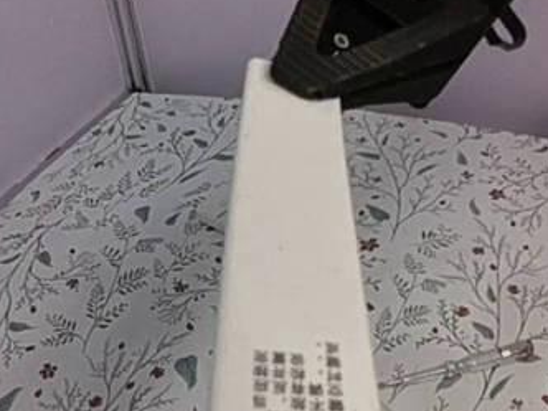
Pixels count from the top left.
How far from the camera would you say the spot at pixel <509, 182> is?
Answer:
Maybe 0.588 m.
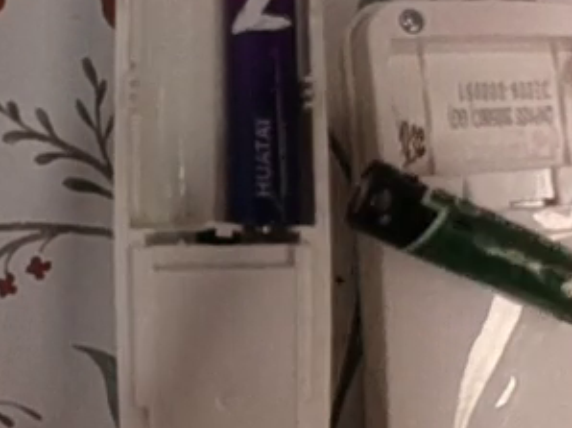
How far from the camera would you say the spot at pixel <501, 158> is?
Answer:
Maybe 0.102 m.
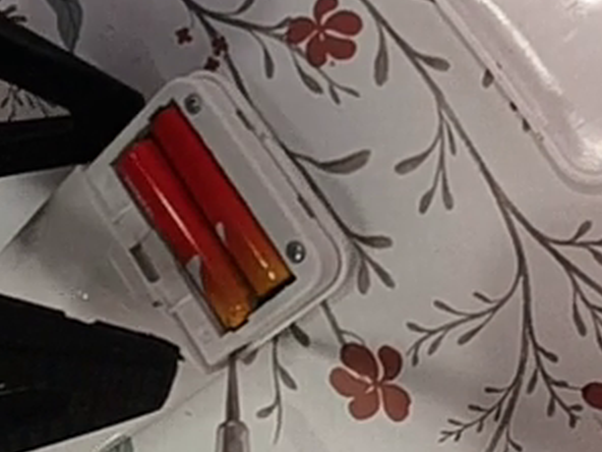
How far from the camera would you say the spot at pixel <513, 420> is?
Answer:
Maybe 0.133 m.
